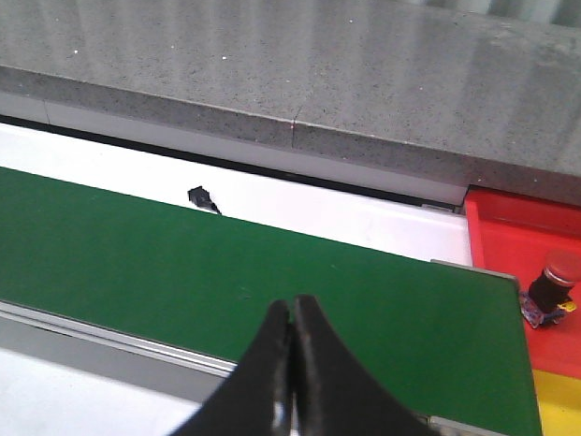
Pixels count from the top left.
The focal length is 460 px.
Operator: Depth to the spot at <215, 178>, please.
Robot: I'd estimate 61.2 centimetres.
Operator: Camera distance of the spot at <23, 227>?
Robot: 42.0 centimetres from the camera.
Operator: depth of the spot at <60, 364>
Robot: The camera is 39.4 centimetres from the spot at <60, 364>.
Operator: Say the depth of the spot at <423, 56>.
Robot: Its depth is about 74.8 centimetres.
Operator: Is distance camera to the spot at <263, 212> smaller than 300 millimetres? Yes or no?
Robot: no
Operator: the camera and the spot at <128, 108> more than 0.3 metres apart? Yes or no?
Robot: yes
